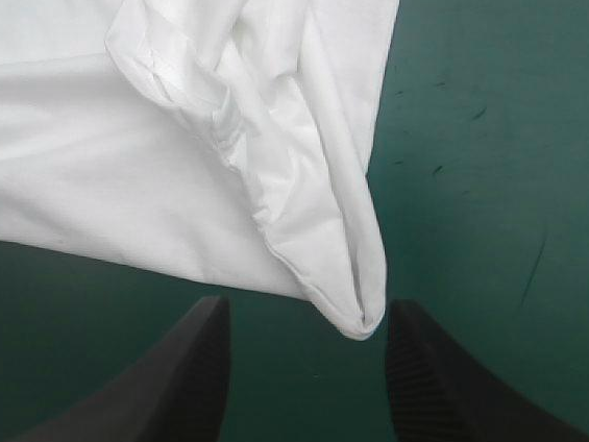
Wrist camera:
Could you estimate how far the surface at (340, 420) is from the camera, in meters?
about 0.277 meters
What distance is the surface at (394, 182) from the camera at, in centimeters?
about 25.9 centimeters
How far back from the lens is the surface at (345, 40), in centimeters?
about 23.8 centimeters
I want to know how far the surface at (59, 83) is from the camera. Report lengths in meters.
about 0.273 meters
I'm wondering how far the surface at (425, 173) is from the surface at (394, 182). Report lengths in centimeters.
about 1.6 centimeters
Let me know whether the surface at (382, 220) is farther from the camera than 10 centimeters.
yes
